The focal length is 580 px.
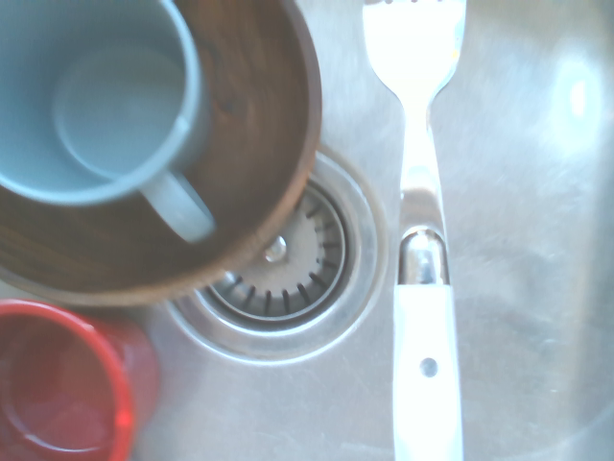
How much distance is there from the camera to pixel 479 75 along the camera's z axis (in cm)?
23.7

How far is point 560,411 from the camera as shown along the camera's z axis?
9.52 inches

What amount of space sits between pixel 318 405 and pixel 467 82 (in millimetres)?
148

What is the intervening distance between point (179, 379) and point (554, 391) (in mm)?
157

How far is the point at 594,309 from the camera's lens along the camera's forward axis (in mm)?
239

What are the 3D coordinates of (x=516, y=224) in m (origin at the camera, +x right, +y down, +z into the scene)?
(0.085, 0.000, 0.240)

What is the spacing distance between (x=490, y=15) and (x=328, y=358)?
0.156 meters

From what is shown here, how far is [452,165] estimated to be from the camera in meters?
0.240

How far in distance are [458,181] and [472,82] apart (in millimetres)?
41

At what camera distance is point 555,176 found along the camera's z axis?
238 millimetres

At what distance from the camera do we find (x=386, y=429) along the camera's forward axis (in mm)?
246

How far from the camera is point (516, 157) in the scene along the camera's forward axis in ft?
0.783

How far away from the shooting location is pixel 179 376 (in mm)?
252

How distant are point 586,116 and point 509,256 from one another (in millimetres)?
64

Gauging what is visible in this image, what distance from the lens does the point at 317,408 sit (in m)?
0.249

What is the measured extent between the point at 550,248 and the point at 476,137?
5.4cm

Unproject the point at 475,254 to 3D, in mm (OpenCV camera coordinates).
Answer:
(69, 12, 241)

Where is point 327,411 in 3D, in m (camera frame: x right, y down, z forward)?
(0.008, 0.079, 0.248)
